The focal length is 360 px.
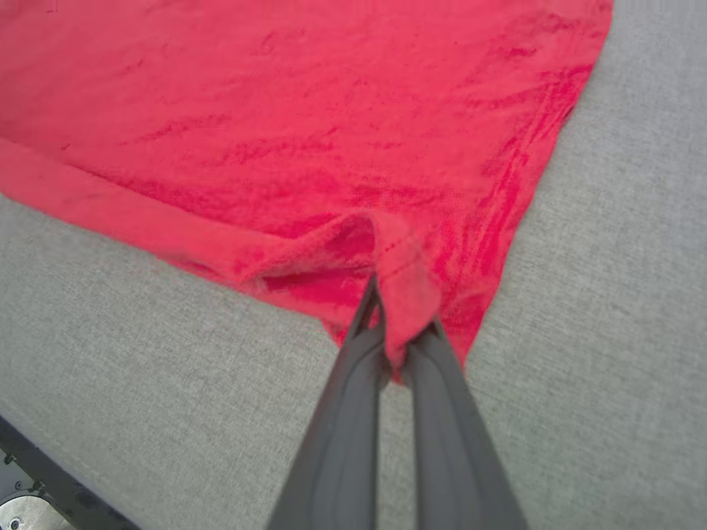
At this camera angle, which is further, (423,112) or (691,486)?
(423,112)

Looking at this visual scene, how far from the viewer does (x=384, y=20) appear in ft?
0.70

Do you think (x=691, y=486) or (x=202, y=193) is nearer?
(x=691, y=486)

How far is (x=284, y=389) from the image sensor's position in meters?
0.16

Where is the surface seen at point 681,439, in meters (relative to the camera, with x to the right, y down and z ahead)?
(0.128, 0.069, 0.125)

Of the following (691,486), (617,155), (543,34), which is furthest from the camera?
(543,34)

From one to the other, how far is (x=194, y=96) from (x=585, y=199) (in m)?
0.21

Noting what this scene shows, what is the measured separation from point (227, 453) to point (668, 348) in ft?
0.62

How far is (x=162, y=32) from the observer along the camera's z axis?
23.1 centimetres

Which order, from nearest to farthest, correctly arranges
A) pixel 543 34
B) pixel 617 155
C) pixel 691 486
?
pixel 691 486 → pixel 617 155 → pixel 543 34

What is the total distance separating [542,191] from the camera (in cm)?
16.3

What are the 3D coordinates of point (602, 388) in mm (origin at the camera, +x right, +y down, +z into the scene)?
(100, 50, 135)

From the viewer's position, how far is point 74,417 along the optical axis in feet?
0.57

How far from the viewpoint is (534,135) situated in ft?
0.56

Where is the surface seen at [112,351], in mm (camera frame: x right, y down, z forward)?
(-111, 40, 176)

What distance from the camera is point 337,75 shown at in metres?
0.20

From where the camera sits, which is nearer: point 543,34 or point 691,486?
point 691,486

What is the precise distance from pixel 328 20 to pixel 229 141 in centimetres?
10.2

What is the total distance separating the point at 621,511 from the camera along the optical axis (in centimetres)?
12.2

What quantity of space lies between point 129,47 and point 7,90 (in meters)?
0.08

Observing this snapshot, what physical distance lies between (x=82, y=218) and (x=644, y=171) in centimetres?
28.2

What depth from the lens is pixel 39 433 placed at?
0.574 feet

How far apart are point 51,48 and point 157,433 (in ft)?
0.83
